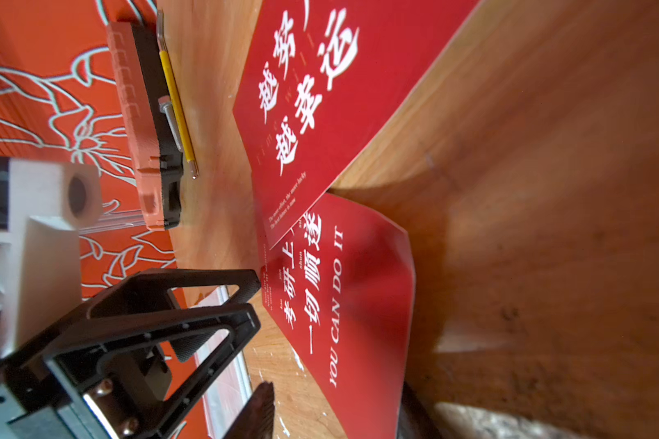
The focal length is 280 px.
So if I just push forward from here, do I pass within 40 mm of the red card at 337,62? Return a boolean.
False
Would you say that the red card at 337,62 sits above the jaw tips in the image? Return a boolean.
True
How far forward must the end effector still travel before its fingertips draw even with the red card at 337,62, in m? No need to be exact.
0.04
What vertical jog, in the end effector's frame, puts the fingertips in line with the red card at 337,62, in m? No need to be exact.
up 0.10
